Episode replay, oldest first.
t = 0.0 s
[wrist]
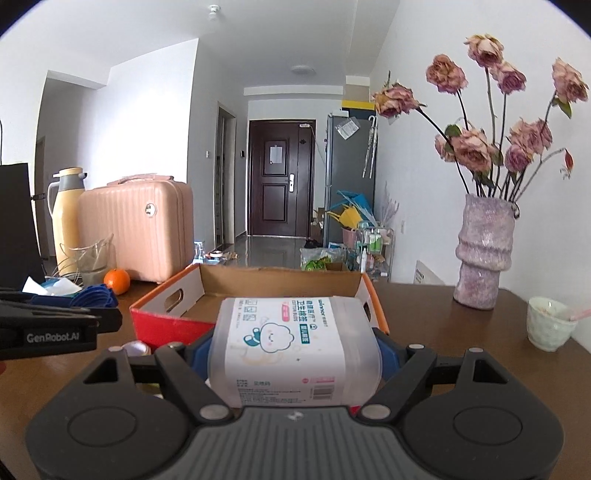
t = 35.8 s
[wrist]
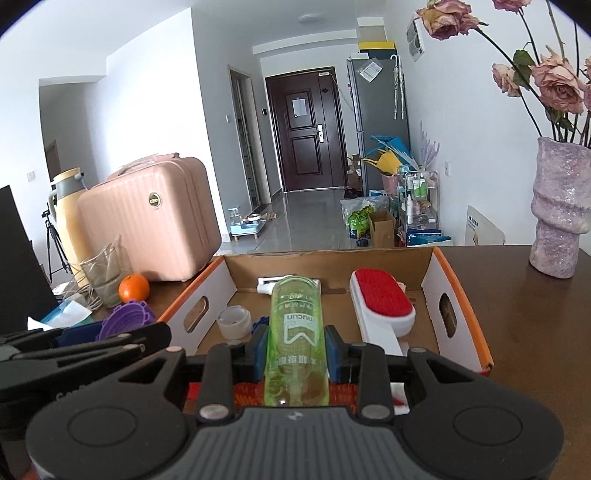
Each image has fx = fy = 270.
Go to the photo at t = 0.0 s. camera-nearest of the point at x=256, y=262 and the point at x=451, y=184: The point at x=451, y=184
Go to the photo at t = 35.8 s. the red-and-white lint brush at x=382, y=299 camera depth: 10.1 inches
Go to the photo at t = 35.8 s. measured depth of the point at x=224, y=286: 16.6 inches
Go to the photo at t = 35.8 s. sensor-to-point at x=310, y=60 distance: 140.1 inches
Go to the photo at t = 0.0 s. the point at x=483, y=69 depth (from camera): 25.2 inches
